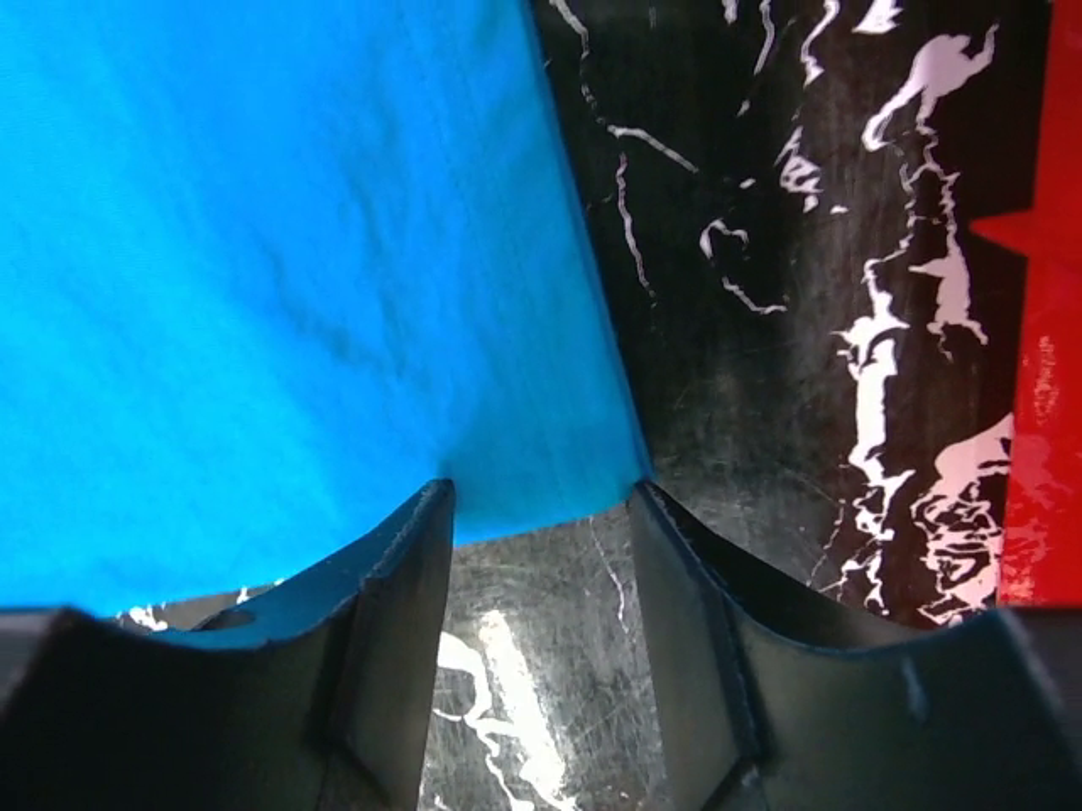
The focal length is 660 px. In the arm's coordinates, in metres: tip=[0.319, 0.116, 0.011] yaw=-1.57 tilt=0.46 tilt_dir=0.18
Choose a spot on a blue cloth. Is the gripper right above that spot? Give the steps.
Blue cloth: at (301, 294)
Going straight down, the gripper lands at: (540, 493)
Offset right in the picture ≈ -0.048 m
Offset up in the picture ≈ 0.046 m
Picture right, in the arm's axes = (cos(yaw), sin(yaw)) = (cos(-1.57), sin(-1.57)) = (0.001, -1.000)
Picture up, in the arm's axes = (-sin(yaw), cos(yaw)) = (1.000, 0.001)
Move = offset right * picture right + offset up * picture up = -0.048 * (0.001, -1.000) + 0.046 * (1.000, 0.001) = (0.046, 0.048) m
New position = tip + move = (0.319, 0.116) + (0.046, 0.048) = (0.365, 0.164) m
Distance to move = sqrt(0.046^2 + 0.048^2) = 0.066 m
Lined up (within 0.02 m)? 0.066 >= 0.02, so no
